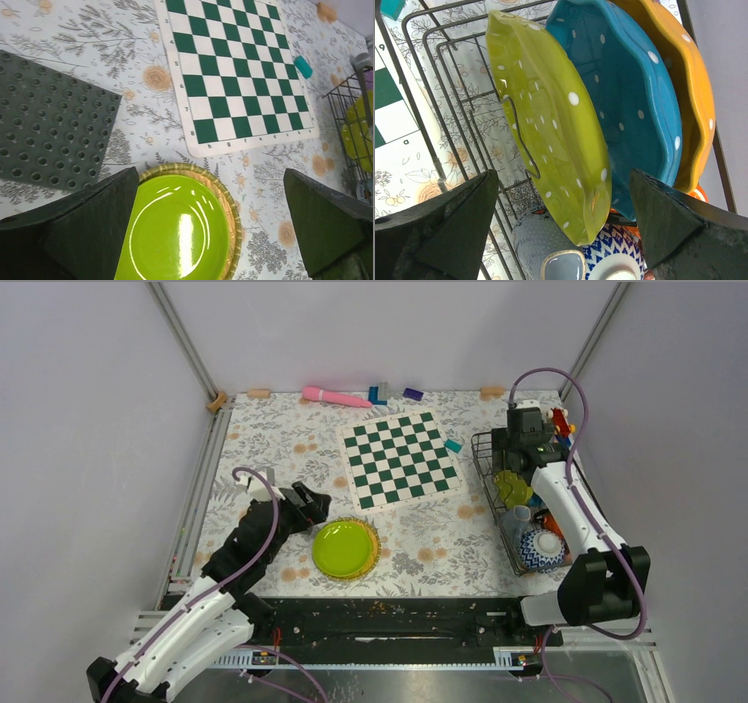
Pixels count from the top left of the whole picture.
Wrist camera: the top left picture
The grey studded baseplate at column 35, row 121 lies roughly 8 inches from the fingertips.
